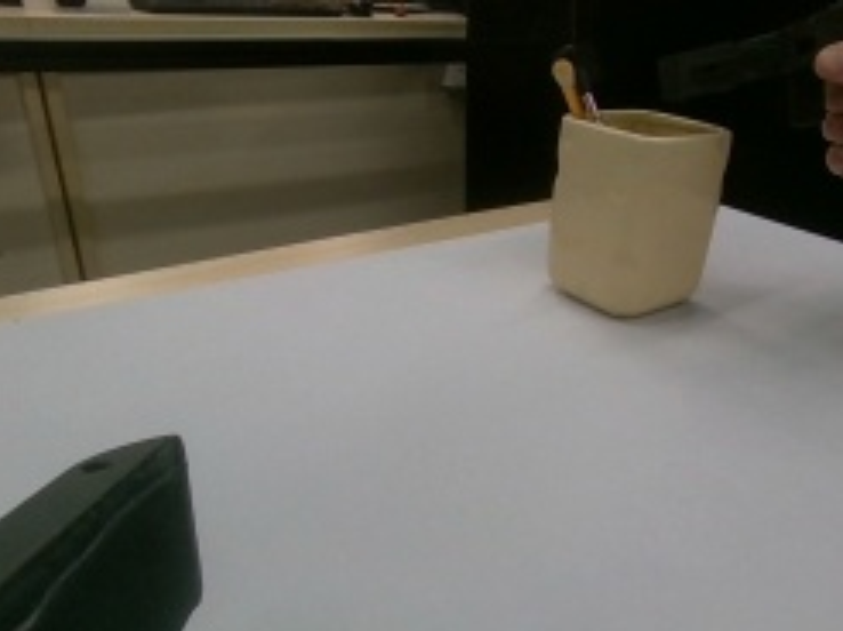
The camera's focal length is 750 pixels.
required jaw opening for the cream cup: 0.098 m
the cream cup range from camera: 0.427 m
